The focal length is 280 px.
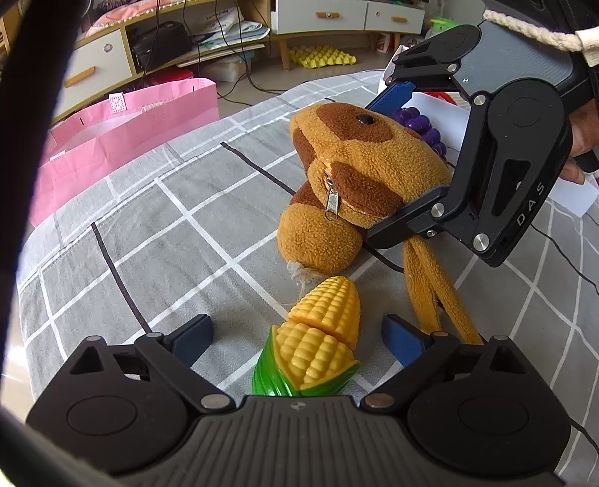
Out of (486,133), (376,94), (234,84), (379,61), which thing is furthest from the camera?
(379,61)

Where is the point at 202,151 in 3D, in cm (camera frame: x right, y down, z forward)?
(-7.7, -8.4, 20.8)

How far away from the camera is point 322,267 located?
14.1cm

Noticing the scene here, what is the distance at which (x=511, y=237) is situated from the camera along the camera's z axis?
0.086 m

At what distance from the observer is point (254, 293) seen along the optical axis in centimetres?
14.6

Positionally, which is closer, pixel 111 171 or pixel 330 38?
pixel 111 171

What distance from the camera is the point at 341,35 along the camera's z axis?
1.070m

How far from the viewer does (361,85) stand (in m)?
0.289

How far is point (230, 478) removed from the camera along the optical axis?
0.122 feet

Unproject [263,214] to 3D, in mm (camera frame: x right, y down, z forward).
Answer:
(-21, -26, 174)

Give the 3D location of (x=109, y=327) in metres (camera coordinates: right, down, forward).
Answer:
(-0.109, 0.042, 0.131)

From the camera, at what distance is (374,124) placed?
12.1 centimetres

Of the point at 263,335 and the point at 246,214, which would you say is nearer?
the point at 263,335

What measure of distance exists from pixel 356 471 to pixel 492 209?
0.320 feet

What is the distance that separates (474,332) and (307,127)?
0.430 feet

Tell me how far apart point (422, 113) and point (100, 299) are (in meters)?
0.282

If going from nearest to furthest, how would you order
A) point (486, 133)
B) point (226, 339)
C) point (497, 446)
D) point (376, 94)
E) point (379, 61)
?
point (497, 446)
point (486, 133)
point (226, 339)
point (376, 94)
point (379, 61)

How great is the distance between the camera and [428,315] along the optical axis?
0.127 meters

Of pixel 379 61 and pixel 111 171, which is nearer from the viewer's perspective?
pixel 111 171

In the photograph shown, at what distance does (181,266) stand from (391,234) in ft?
0.381

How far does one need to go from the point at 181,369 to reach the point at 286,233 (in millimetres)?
90

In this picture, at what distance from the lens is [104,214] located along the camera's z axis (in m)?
0.175

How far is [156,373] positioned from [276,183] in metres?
0.148
